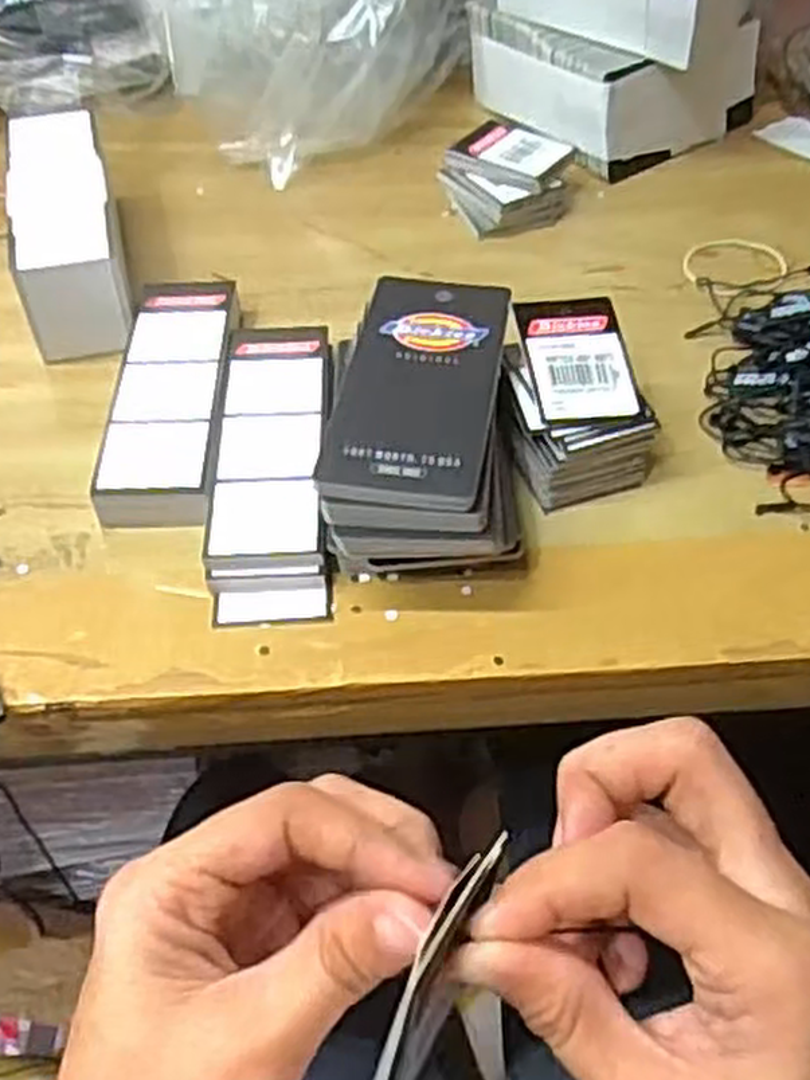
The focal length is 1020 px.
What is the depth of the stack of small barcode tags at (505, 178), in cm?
48.3
